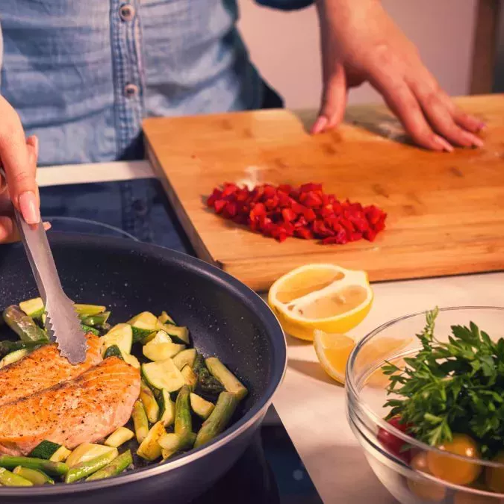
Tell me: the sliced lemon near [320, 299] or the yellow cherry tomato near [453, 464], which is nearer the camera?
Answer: yellow cherry tomato
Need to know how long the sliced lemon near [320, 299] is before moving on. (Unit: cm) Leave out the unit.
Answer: 6.5
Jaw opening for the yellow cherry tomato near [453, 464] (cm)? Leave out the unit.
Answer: 2.6
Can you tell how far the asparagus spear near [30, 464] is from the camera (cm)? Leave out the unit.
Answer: 72.8
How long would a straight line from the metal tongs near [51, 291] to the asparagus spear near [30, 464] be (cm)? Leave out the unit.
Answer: 11.3
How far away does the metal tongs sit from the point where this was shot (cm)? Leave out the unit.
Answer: 79.4
